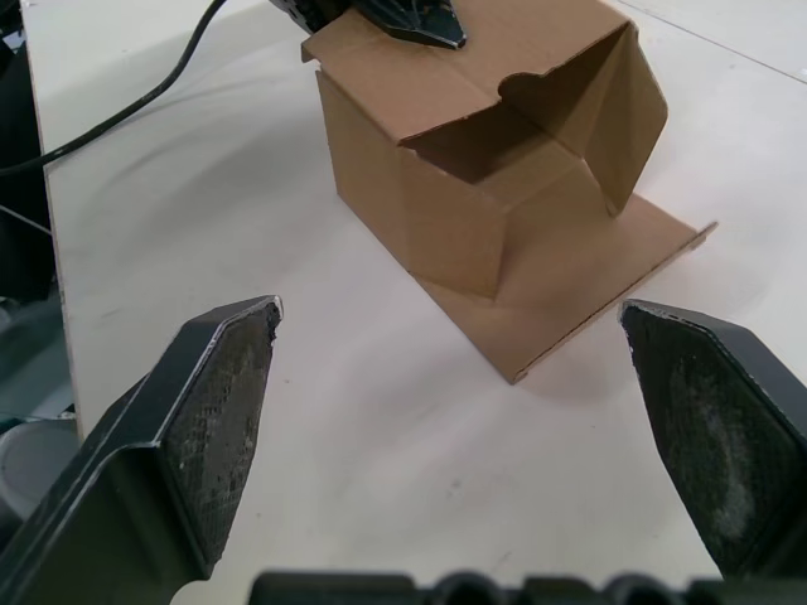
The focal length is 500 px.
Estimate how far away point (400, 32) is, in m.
0.181
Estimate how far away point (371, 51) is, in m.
0.183
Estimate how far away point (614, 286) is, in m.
0.194
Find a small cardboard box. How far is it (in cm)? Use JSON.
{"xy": [508, 194], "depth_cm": 22.9}
